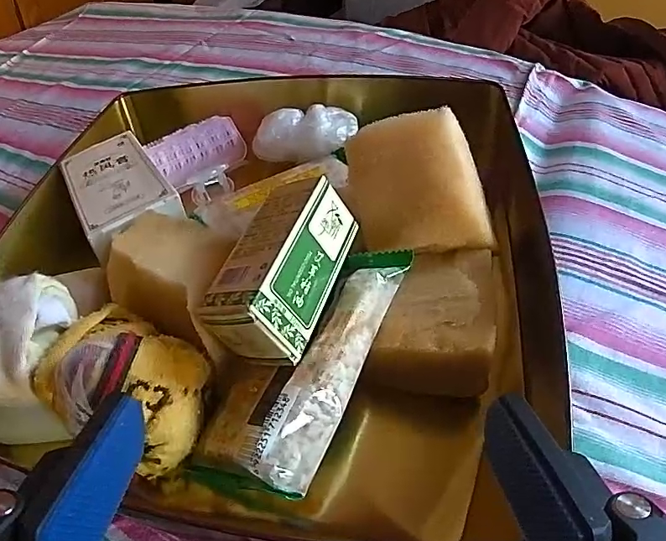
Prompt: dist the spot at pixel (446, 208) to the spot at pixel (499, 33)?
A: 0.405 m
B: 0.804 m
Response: A: 0.405 m

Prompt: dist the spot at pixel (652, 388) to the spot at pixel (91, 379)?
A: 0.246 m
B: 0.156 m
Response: A: 0.246 m

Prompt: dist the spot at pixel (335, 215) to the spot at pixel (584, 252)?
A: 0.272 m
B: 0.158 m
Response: B: 0.158 m

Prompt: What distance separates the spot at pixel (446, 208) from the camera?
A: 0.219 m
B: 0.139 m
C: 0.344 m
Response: A: 0.219 m

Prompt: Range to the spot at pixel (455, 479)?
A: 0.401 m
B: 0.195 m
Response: B: 0.195 m

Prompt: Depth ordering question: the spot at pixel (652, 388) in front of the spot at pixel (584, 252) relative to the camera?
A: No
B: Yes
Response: B: Yes

